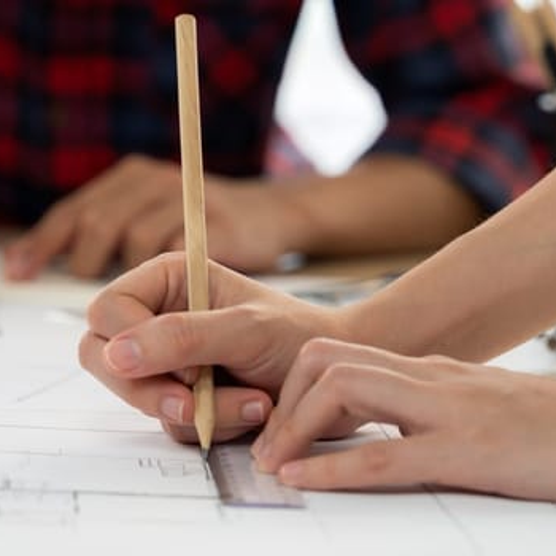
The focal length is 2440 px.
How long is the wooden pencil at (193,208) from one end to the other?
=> Roughly 17.1cm at its longest.
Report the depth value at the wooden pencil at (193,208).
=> About 94.3cm.
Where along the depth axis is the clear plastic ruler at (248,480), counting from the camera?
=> It's about 93.0cm away.
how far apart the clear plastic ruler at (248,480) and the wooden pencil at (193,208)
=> It comes to 10.7cm.
